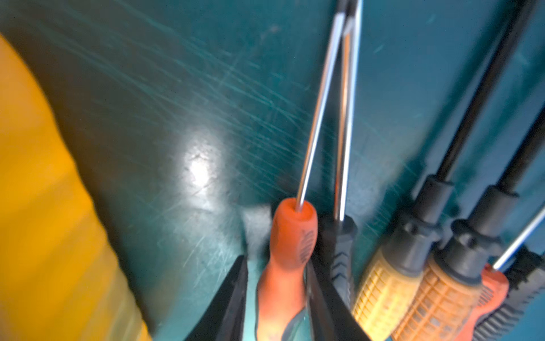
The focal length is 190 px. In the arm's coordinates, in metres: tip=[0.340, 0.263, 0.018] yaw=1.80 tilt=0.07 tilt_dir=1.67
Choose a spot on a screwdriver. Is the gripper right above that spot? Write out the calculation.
Screwdriver: pixel (494, 280)
Going straight down, the gripper lands at: (272, 273)
Gap right in the picture ~ 0.112 m
Gap up in the picture ~ -0.004 m
Picture right, in the arm's axes = (cos(yaw), sin(yaw)) = (cos(1.80), sin(1.80)) = (-0.227, 0.974)
Picture up, in the arm's axes = (-sin(yaw), cos(yaw)) = (-0.974, -0.227)
Move = gap right * picture right + gap up * picture up = 0.112 * (-0.227, 0.974) + (-0.004) * (-0.974, -0.227) = (-0.022, 0.110) m
New position = tip + move = (0.340, 0.263) + (-0.022, 0.110) = (0.318, 0.373) m
Length of the move = sqrt((-0.022)**2 + 0.110**2) = 0.112 m
Lined up (within 0.02 m)? 0.112 >= 0.02, so no
